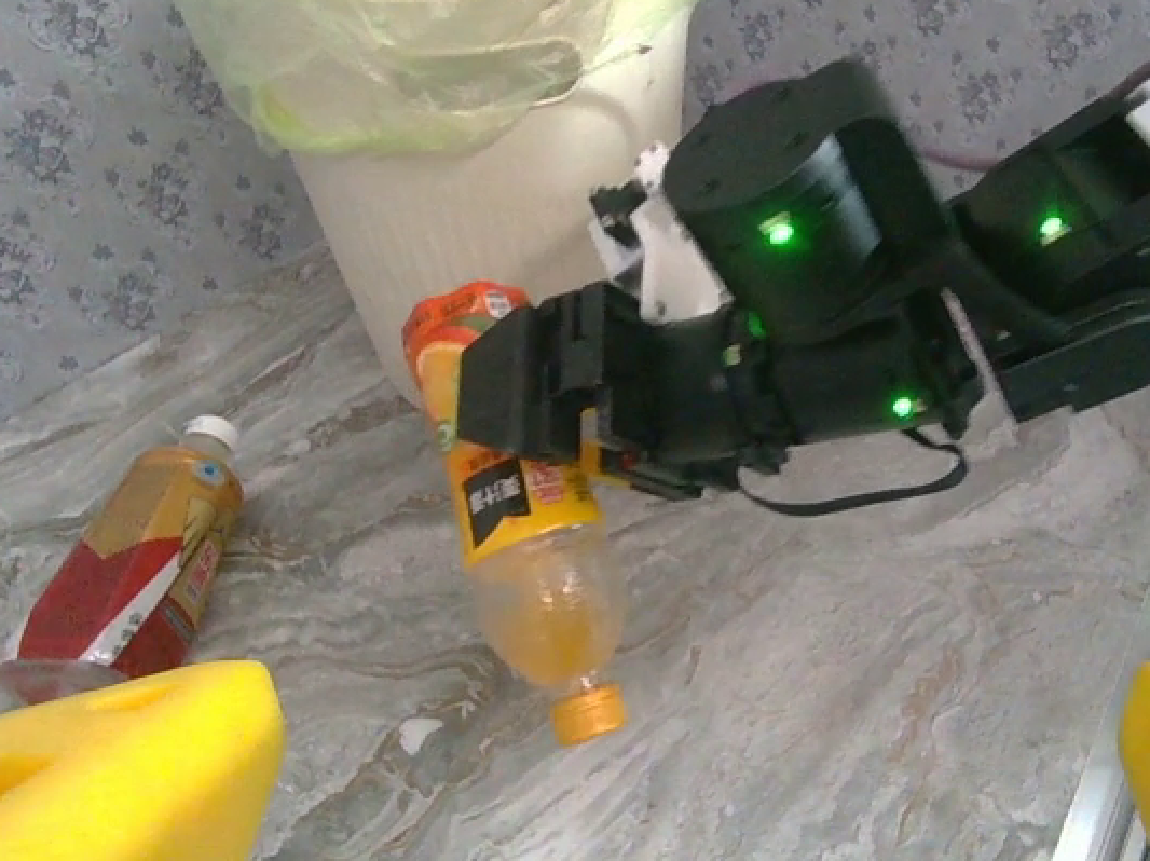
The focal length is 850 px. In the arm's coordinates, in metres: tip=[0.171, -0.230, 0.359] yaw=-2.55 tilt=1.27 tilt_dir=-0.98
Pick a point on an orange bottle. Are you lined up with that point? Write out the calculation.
Orange bottle: at (536, 596)
Where the gripper would land if it went straight down: below the image
Offset right in the image ≈ -0.065 m
Offset up in the image ≈ 0.149 m
Image right, in the arm's axes = (cos(yaw), sin(yaw)) = (cos(-2.55), sin(-2.55)) = (-0.830, -0.558)
Image up, in the arm's axes = (-sin(yaw), cos(yaw)) = (0.558, -0.830)
Move = offset right × image right + offset up × image up = -0.065 × (-0.830, -0.558) + 0.149 × (0.558, -0.830) = (0.137, -0.087) m
Goal = tip + move = (0.171, -0.230) + (0.137, -0.087) = (0.308, -0.317) m
Distance to move = √(0.137² + (-0.087)²) = 0.162 m
Lined up (within 0.02 m)? 0.162 ≥ 0.02, so no
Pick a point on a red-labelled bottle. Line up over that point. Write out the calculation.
Red-labelled bottle: at (121, 572)
Where the gripper would land if it went straight down: below the image
Offset right in the image ≈ -0.295 m
Offset up in the image ≈ 0.207 m
Image right, in the arm's axes = (cos(yaw), sin(yaw)) = (cos(-2.55), sin(-2.55)) = (-0.830, -0.558)
Image up, in the arm's axes = (-sin(yaw), cos(yaw)) = (0.558, -0.830)
Move = offset right × image right + offset up × image up = -0.295 × (-0.830, -0.558) + 0.207 × (0.558, -0.830) = (0.360, -0.007) m
Goal = tip + move = (0.171, -0.230) + (0.360, -0.007) = (0.531, -0.237) m
Distance to move = √(0.360² + (-0.007)²) = 0.360 m
Lined up before moving (within 0.02 m)? 0.360 ≥ 0.02, so no
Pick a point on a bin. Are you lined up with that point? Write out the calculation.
Bin: at (514, 175)
Where the gripper would land if it went straight down: below the image
Offset right in the image ≈ -0.094 m
Offset up in the image ≈ 0.352 m
Image right, in the arm's axes = (cos(yaw), sin(yaw)) = (cos(-2.55), sin(-2.55)) = (-0.830, -0.558)
Image up, in the arm's axes = (-sin(yaw), cos(yaw)) = (0.558, -0.830)
Move = offset right × image right + offset up × image up = -0.094 × (-0.830, -0.558) + 0.352 × (0.558, -0.830) = (0.274, -0.240) m
Goal = tip + move = (0.171, -0.230) + (0.274, -0.240) = (0.445, -0.470) m
Distance to move = √(0.274² + (-0.240)²) = 0.364 m
Lined up (within 0.02 m)? 0.364 ≥ 0.02, so no
